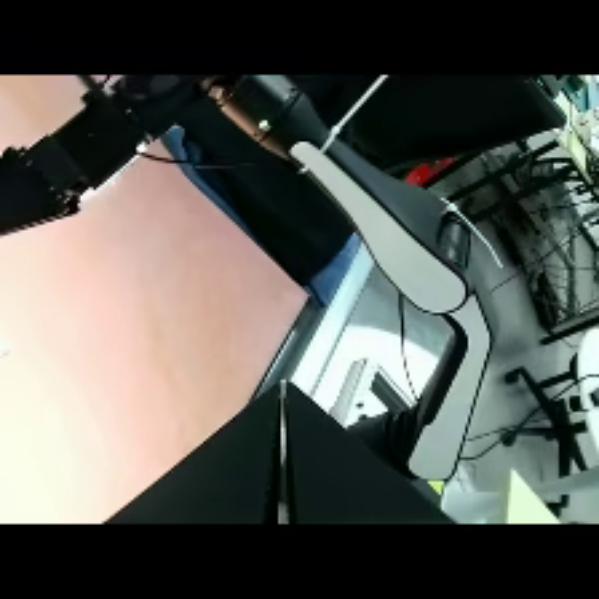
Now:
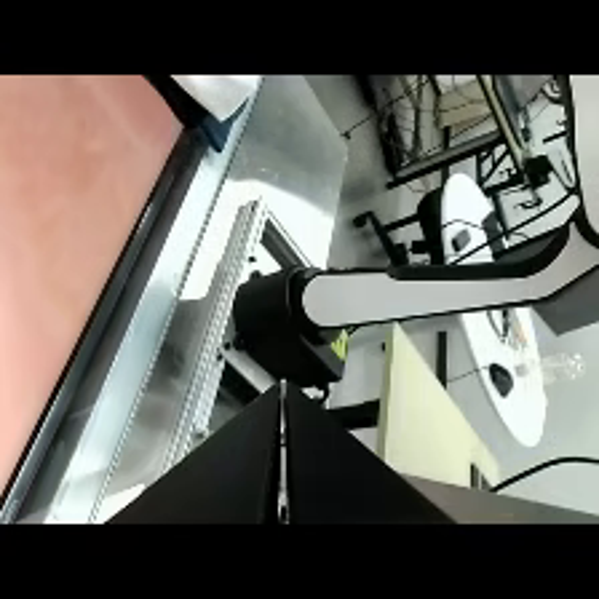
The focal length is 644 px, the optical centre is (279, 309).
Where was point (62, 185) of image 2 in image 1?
[207, 346]
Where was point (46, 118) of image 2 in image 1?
[198, 299]
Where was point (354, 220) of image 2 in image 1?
[505, 376]
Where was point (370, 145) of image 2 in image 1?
[520, 303]
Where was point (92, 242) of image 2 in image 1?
[226, 387]
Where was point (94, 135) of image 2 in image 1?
[233, 308]
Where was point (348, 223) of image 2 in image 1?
[499, 379]
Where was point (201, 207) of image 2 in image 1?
[317, 361]
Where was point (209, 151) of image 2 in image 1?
[326, 316]
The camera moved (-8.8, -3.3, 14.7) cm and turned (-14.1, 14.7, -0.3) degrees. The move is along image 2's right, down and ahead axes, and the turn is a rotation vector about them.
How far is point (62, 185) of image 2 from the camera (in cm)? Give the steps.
Match in image 1: (207, 346)
Lens distortion: small
With the camera's turn undone = (207, 346) rotated by (14.1, -14.7, 0.3) degrees = (27, 181)
Parallax in x = 27 - 62 = -35 px
Pixels from centre = 27 - 279 = -252 px
Depth = (focal length * move right - pixels from centre * move ahead) / parallax = (644 * (-8.8) - (-252) * 14.7) / (-35) = (-5667.2 - (-3704.4)) / (-35) = -1962.8 / (-35) = 56.1 cm
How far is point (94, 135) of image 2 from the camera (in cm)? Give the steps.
Match in image 1: (233, 308)
Lens distortion: small
With the camera's turn undone = (233, 308) rotated by (14.1, -14.7, 0.3) degrees = (55, 140)
Parallax in x = 55 - 94 = -39 px
Pixels from centre = 55 - 279 = -224 px
Depth = (focal length * move right - pixels from centre * move ahead) / parallax = (644 * (-8.8) - (-224) * 14.7) / (-39) = (-5667.2 - (-3292.8)) / (-39) = -2374.4 / (-39) = 60.9 cm
